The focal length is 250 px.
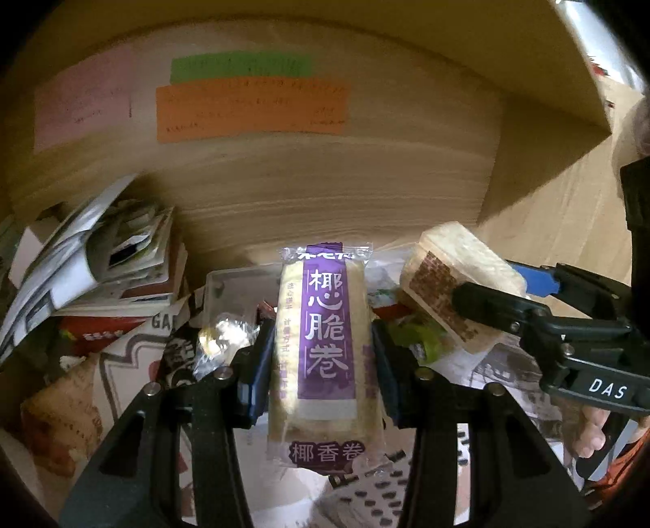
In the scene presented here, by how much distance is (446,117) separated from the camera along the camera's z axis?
11.11 inches

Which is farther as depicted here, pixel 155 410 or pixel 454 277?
pixel 454 277

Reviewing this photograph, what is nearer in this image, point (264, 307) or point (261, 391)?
point (261, 391)

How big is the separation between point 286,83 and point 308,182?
11.9cm

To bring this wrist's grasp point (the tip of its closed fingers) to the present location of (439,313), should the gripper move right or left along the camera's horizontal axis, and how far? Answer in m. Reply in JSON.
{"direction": "right", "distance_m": 0.068}

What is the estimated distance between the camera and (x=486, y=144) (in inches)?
13.07

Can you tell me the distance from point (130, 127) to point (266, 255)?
0.758 ft

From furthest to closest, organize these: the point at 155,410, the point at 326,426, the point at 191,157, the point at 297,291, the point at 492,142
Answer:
the point at 492,142, the point at 191,157, the point at 297,291, the point at 326,426, the point at 155,410

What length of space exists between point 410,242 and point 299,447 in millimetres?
380

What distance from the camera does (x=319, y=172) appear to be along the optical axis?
10.96 inches

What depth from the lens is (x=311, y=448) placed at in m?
0.069

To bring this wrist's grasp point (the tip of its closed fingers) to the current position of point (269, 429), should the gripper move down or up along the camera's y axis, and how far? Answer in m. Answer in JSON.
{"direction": "down", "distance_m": 0.028}

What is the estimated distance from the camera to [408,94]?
0.248m

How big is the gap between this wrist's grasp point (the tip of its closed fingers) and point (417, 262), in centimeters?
6.4

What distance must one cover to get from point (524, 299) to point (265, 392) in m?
0.119

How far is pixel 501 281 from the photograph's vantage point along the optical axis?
0.113 metres

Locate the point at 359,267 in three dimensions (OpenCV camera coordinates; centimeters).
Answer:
(1.9, 0.3, 13.1)

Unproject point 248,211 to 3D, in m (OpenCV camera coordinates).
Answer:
(-0.086, -0.058, 0.274)

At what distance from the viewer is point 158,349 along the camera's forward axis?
163 millimetres

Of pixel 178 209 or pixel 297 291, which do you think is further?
pixel 178 209

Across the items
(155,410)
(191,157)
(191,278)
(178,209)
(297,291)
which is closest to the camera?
(155,410)

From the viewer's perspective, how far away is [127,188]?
0.197 meters

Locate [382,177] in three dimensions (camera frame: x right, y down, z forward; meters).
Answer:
(0.076, -0.111, 0.310)

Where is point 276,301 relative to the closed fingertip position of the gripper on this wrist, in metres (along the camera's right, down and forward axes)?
(-0.061, 0.015, 0.181)

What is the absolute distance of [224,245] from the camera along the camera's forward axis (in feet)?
0.936

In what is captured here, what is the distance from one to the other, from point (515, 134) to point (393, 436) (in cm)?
48.5

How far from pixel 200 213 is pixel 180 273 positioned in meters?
0.074
